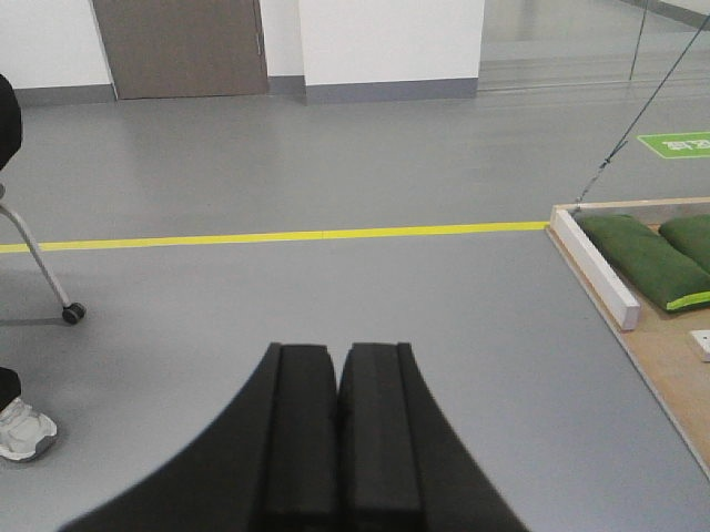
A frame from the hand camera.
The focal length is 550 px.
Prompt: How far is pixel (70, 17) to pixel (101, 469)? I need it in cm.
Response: about 285.2cm

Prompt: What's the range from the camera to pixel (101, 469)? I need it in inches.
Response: about 45.4in

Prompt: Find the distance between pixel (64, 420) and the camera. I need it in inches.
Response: about 50.1in

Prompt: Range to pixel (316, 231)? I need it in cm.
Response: about 193.5cm

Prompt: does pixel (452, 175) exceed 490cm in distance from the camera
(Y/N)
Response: N

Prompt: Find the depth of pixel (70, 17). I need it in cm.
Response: about 314.9cm

